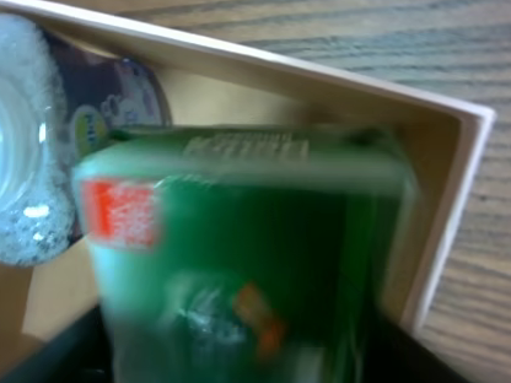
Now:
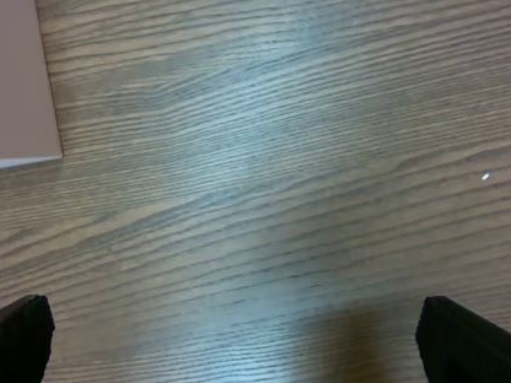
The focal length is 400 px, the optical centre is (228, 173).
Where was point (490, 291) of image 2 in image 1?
out of view
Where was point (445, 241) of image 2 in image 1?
out of view
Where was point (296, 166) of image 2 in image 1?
out of view
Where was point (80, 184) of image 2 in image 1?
out of view
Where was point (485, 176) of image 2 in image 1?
out of view
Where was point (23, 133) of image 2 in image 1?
out of view
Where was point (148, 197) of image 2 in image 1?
out of view
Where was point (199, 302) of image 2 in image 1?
out of view
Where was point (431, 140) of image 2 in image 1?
out of view
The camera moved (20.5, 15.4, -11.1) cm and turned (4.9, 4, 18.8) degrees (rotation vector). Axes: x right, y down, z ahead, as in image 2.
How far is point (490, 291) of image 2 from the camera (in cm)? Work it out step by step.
In image 1: out of view, so can't triangulate
Depth ~ 28.4 cm
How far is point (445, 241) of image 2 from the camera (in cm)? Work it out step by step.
In image 1: out of view, so can't triangulate
Depth ~ 28.6 cm
